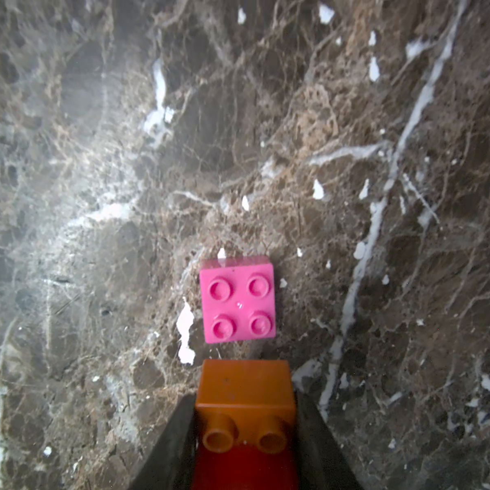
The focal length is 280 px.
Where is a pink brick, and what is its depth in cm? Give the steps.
Position in the image: (237, 281)
Edge pixels: (235, 258), (241, 339)
Size in the image = sqrt((241 - 235)**2 + (339 - 258)**2) = 81 px
Actual size ~ 3.6 cm
Depth = focal length * actual size / size in the image = 280 * 3.6 / 81 = 12.4 cm
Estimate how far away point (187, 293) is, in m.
0.14
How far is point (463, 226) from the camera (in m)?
0.14
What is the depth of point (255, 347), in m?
0.14
